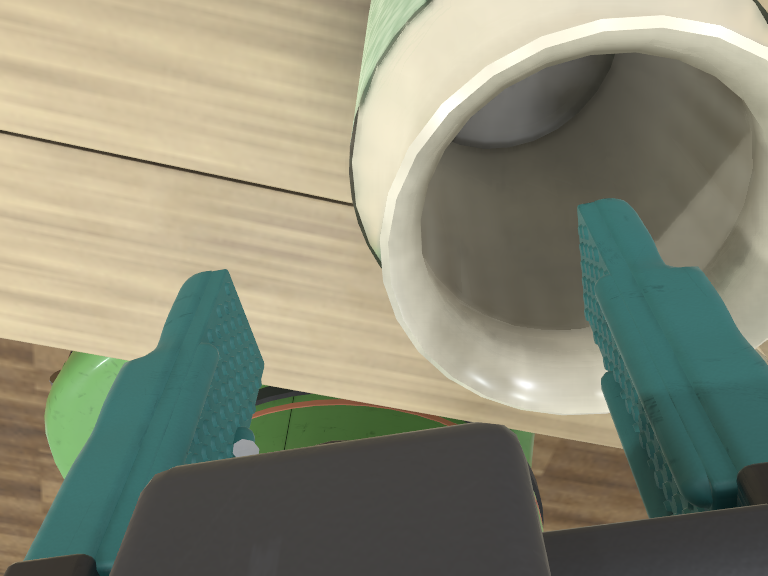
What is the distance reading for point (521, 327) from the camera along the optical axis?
0.643ft

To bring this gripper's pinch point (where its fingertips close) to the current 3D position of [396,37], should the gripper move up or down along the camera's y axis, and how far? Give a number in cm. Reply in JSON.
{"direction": "up", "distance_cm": 6.1}

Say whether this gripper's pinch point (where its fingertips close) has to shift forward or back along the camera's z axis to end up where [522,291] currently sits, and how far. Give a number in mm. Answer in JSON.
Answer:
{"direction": "forward", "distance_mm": 74}

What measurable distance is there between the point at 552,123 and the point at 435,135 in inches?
8.20

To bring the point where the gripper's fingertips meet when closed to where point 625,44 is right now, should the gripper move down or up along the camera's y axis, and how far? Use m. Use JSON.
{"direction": "up", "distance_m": 0.046}

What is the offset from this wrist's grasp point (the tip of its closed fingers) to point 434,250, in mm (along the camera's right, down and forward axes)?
(11, -13, 75)

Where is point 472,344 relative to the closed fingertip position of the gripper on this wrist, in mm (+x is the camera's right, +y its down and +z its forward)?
(16, 14, 17)

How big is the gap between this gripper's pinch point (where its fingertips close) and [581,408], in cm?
5.5

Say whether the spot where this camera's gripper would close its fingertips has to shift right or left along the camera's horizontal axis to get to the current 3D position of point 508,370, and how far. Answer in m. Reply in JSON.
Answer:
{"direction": "right", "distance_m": 0.025}

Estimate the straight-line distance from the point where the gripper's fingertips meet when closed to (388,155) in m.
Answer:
0.035

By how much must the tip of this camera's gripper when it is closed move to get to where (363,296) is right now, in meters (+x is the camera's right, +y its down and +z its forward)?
(-0.017, 0.004, 0.230)

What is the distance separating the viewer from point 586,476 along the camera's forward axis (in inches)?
44.30

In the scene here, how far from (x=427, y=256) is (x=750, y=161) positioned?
0.095m

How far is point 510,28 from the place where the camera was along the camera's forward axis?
0.151 meters

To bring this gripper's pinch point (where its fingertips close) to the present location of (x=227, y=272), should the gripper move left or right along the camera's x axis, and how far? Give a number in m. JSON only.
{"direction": "left", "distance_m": 0.040}

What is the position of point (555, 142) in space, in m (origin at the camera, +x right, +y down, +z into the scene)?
(0.077, -0.065, 0.319)

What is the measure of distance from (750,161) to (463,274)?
3.48 inches

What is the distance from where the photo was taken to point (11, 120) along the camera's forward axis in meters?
0.336

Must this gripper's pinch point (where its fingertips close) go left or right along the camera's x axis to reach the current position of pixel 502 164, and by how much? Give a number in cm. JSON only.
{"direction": "right", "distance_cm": 4.7}

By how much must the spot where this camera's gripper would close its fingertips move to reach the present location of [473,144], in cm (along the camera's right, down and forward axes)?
(3.6, -6.8, 17.6)
